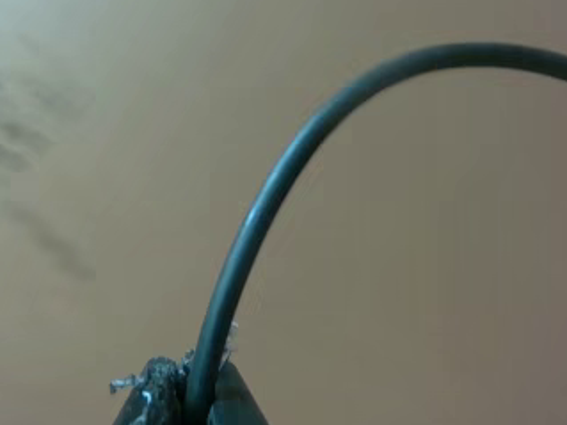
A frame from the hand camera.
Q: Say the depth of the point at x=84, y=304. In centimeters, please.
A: That's 45 cm.
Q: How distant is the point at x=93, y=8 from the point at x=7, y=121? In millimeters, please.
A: Looks like 108 mm.
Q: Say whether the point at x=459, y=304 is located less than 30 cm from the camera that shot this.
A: Nope
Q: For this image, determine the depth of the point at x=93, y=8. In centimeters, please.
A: Depth: 39 cm.
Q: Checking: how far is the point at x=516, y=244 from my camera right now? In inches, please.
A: 18 in or so.
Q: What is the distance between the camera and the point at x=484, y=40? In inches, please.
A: Maybe 16 in.
